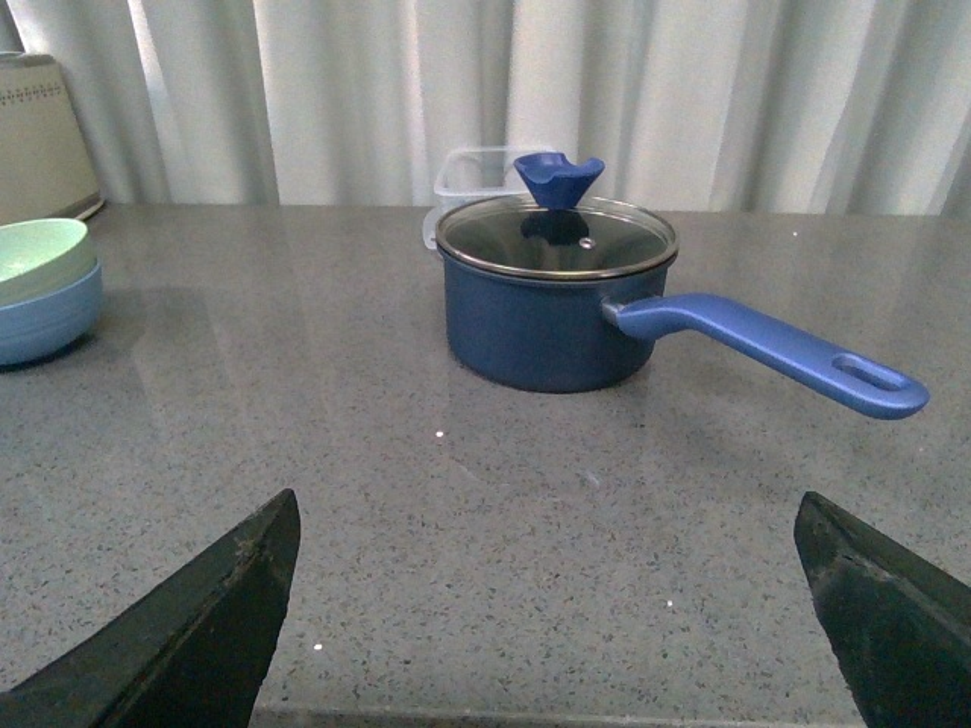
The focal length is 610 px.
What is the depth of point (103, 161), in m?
0.797
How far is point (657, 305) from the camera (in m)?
0.335
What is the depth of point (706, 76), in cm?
70.9
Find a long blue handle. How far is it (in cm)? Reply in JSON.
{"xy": [765, 351], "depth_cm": 27.6}
